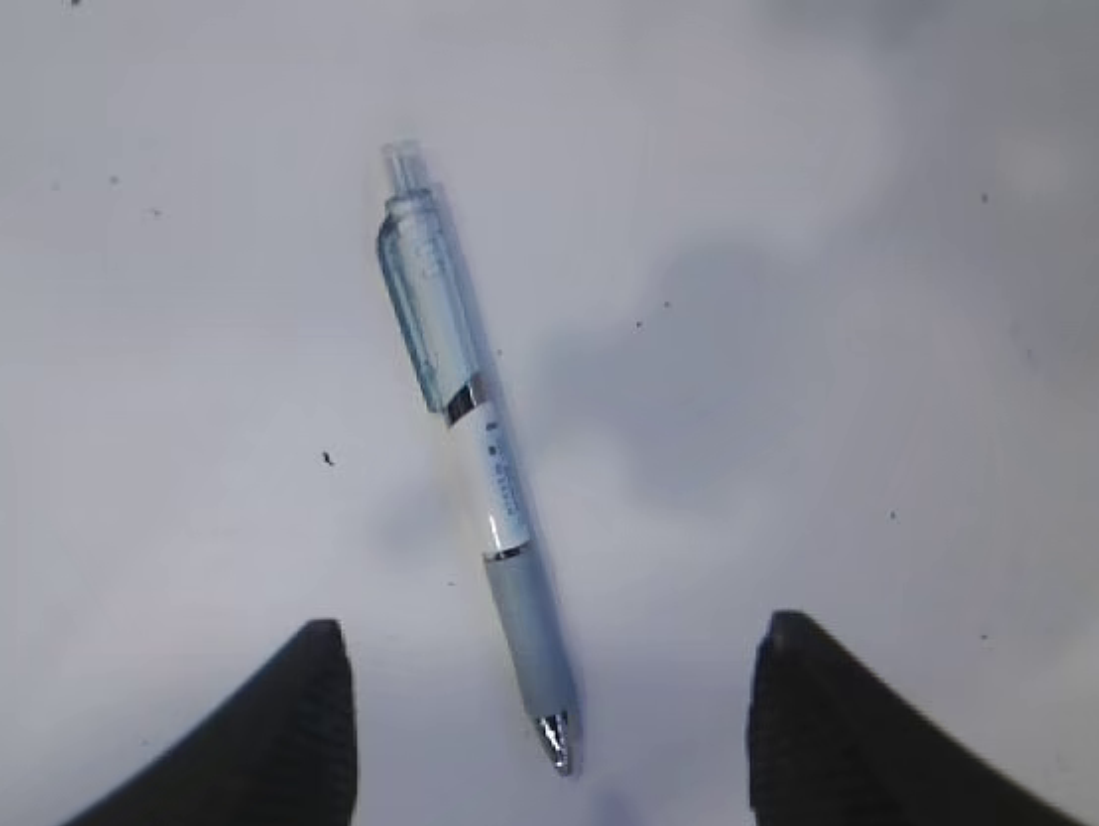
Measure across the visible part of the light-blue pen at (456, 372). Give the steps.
True size ≈ 15.4 cm
Edge pixels: (387, 148), (578, 766)
Size in pixels = sqrt((578 - 387)^2 + (766 - 148)^2) = 647 px
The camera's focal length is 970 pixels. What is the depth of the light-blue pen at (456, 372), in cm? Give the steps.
Depth = focal length * true size / size in pixels = 970 * 15.4 / 647 = 23.1 cm
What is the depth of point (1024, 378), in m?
0.234
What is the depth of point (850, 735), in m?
0.088
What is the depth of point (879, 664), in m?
0.238
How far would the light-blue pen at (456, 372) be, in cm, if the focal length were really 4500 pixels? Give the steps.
Depth = focal length * true size / size in pixels = 4500 * 15.4 / 647 = 107.1 cm
